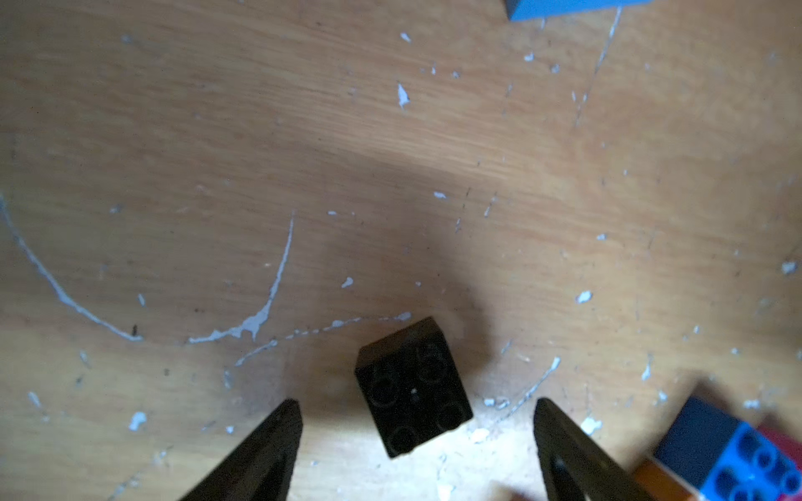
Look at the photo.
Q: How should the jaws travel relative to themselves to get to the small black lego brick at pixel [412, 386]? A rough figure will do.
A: 0 centimeters to the right, 1 centimeter up, 0 centimeters forward
